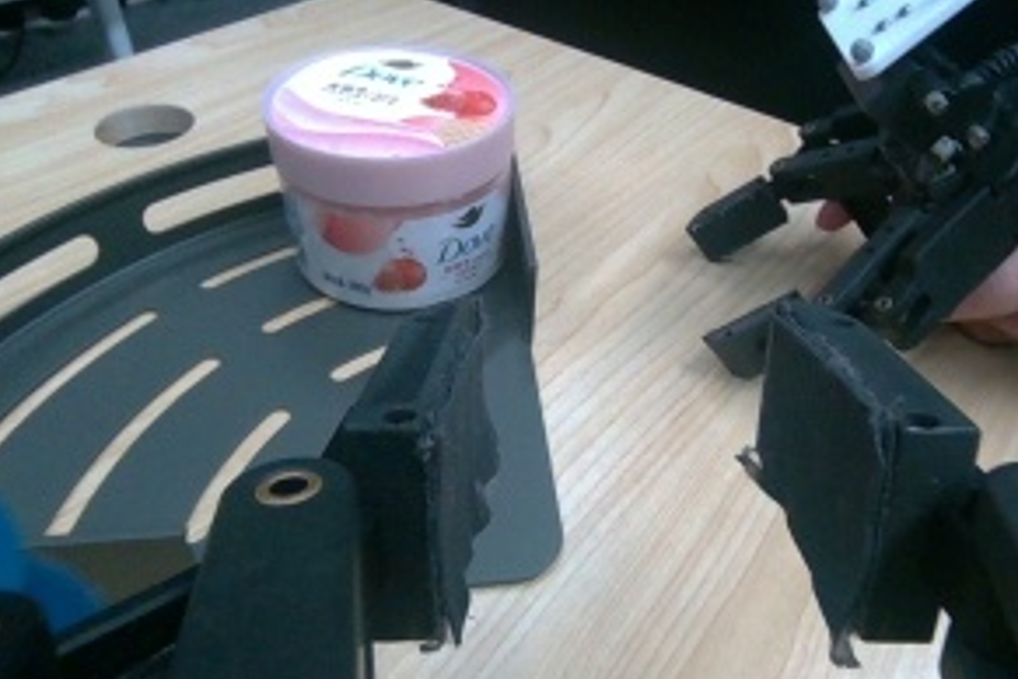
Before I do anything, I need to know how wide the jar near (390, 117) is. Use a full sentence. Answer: The jar near (390, 117) is roughly 3.3 in across.
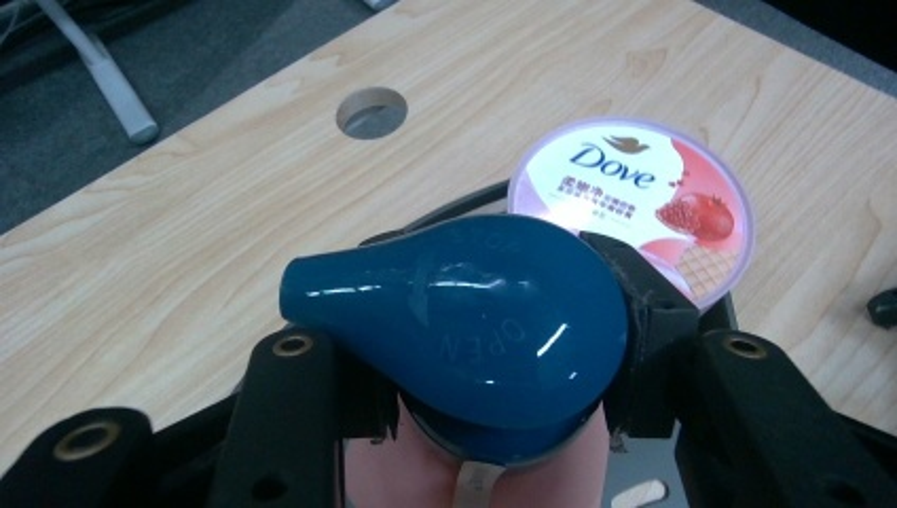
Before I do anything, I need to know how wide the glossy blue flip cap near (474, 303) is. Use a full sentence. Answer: The glossy blue flip cap near (474, 303) is roughly 1.3 in across.
